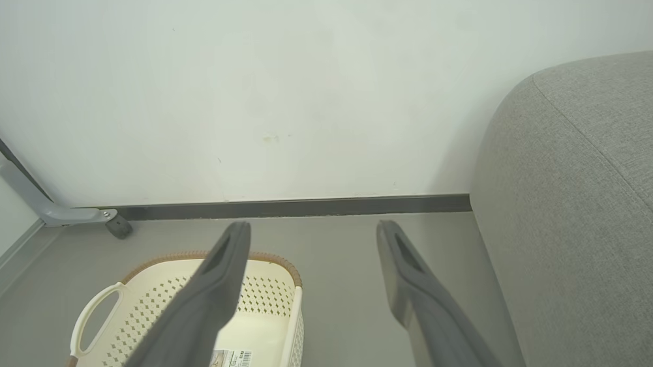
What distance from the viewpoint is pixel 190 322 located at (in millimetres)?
70

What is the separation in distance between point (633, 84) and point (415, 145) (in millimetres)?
326

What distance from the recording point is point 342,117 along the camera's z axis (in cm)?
60.2

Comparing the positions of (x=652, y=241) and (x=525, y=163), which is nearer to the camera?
(x=652, y=241)

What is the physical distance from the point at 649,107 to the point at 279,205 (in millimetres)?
632

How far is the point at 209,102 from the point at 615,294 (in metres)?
0.635

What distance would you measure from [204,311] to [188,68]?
60.4 centimetres

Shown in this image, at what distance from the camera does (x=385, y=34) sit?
1.664 ft

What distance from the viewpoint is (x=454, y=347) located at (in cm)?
6.2

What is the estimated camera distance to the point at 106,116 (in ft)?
2.225

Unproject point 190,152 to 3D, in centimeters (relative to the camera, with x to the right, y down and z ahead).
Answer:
(-29.3, -6.6, 70.6)

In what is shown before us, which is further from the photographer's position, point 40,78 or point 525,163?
point 40,78

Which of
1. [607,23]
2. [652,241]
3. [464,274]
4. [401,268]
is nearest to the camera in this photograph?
[401,268]

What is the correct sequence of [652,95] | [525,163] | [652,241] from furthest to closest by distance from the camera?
[525,163] > [652,95] > [652,241]

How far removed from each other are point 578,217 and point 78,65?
0.803 m

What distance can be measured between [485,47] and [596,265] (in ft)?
1.209

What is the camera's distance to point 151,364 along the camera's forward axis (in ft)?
0.194

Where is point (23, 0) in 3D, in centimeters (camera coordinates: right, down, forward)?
(-51.6, -31.3, 55.6)

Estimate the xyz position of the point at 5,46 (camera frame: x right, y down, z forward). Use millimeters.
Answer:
(-610, -262, 611)

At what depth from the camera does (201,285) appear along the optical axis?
3.19 inches

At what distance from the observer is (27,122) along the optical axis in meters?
0.717

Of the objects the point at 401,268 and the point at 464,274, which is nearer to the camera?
the point at 401,268

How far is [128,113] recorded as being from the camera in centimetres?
66.6
